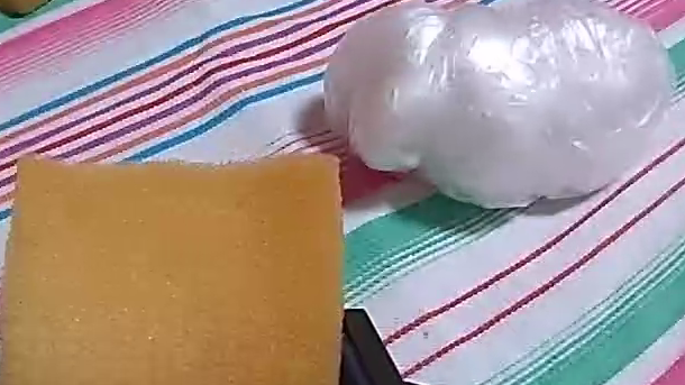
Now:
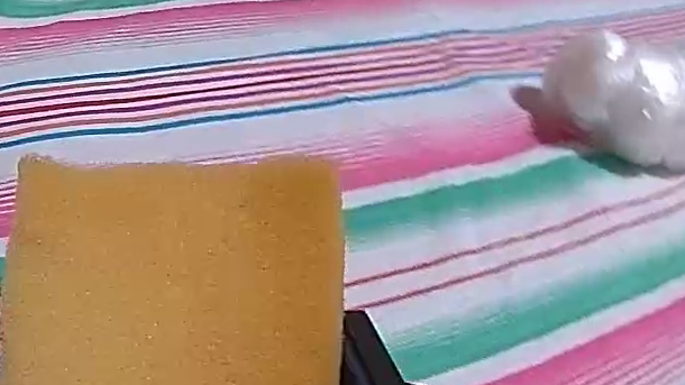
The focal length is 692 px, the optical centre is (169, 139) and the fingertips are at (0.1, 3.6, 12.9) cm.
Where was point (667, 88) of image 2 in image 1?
[521, 80]
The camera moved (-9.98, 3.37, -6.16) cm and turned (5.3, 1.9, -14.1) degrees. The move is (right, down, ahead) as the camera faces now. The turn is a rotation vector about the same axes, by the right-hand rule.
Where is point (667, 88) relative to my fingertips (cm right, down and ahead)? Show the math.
Match in image 1: (521, 80)
Lens distortion: too large to triangulate
Depth by eye ≈ 18.5 cm
Right of the camera ≈ 16.5 cm
Down from the camera ≈ -1.7 cm
Offset = (right, down, depth) − fingertips = (16.5, -1.7, 18.5) − (0.1, 3.6, 12.9) = (16.4, -5.3, 5.6) cm
Would closing now pinch that exact spot? no
